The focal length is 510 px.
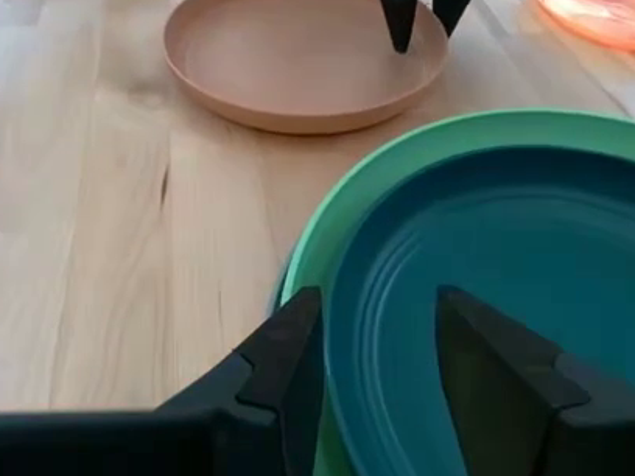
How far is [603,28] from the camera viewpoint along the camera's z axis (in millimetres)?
386

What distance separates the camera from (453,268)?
0.212m

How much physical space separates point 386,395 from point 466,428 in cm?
9.1

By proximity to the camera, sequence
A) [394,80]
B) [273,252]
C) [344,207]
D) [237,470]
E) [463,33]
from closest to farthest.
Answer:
[237,470] → [344,207] → [273,252] → [394,80] → [463,33]

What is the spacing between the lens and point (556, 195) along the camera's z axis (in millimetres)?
233

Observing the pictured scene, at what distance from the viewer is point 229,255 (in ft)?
0.787

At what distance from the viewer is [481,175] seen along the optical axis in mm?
232

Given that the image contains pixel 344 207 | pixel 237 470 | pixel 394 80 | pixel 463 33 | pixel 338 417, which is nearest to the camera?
pixel 237 470

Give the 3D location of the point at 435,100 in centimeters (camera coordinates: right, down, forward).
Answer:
(7.6, -8.9, 32.4)

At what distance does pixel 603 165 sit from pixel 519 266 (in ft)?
0.222

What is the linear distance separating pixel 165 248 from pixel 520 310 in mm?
162

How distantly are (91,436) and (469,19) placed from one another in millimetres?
428

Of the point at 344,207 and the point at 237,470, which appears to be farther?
the point at 344,207

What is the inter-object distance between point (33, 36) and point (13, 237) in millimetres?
195

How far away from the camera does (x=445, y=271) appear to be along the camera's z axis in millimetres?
211

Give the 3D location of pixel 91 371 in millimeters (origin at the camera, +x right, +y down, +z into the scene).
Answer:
(-90, 53, 202)

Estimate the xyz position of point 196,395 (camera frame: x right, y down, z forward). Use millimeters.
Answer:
(-15, 19, 62)

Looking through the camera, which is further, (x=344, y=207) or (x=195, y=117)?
(x=195, y=117)

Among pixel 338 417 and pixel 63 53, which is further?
pixel 63 53

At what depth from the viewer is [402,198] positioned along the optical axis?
0.217 metres

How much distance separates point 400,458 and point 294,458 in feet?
0.346

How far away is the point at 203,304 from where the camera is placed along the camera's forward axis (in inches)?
8.76

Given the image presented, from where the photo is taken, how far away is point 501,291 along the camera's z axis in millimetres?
210
